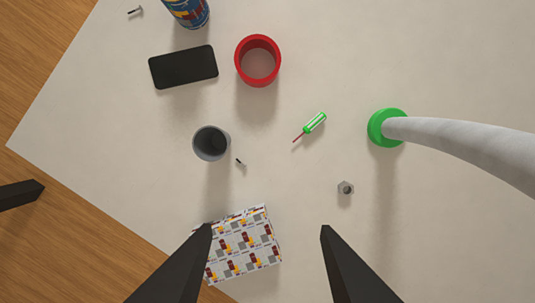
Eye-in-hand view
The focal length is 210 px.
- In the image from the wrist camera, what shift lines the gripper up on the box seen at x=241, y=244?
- Roughly 5.7 centimeters to the left and 27.8 centimeters down.
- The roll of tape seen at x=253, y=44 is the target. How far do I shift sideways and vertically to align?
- Translate 3.0 centimeters to the left and 11.1 centimeters up.
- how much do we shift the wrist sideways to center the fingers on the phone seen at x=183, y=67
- Around 18.3 centimeters to the left.
